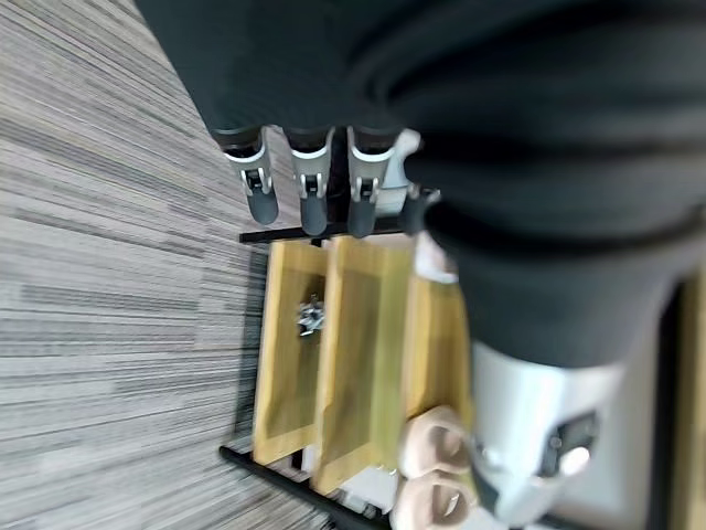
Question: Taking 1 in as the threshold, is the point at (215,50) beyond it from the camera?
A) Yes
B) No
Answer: A)

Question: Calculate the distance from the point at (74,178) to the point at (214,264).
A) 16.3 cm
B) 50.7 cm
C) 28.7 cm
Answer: C)

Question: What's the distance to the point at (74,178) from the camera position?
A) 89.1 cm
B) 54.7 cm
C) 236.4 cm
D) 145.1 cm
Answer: B)

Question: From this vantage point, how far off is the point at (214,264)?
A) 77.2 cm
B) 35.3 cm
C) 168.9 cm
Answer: A)

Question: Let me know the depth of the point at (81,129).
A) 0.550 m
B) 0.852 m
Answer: A)

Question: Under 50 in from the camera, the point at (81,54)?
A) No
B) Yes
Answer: B)

